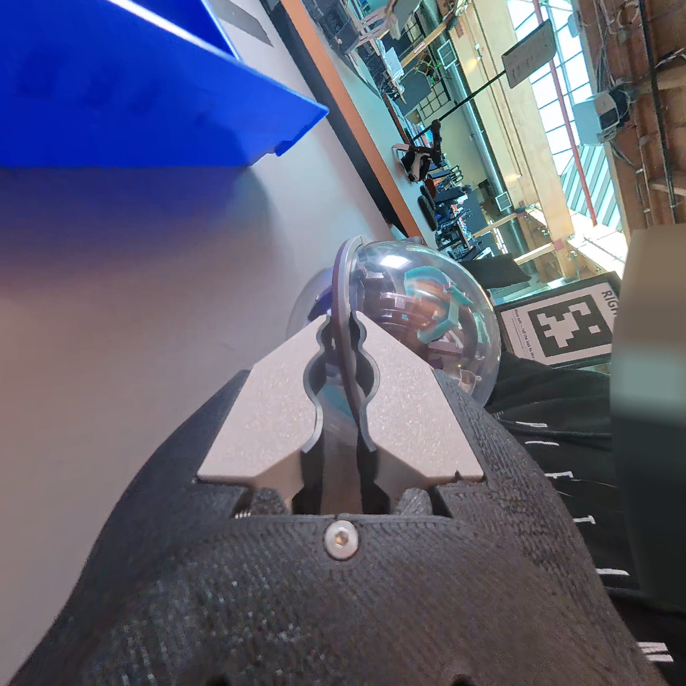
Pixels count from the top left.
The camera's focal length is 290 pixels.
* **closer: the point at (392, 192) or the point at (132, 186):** The point at (132, 186)
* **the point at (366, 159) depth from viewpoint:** 72.0 centimetres
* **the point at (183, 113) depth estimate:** 16.9 centimetres
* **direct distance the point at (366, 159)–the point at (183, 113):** 65.7 centimetres
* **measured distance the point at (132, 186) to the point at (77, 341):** 11.7 centimetres
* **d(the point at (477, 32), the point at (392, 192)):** 694.7 centimetres
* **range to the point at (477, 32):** 499.2 centimetres
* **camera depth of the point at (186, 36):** 12.2 centimetres
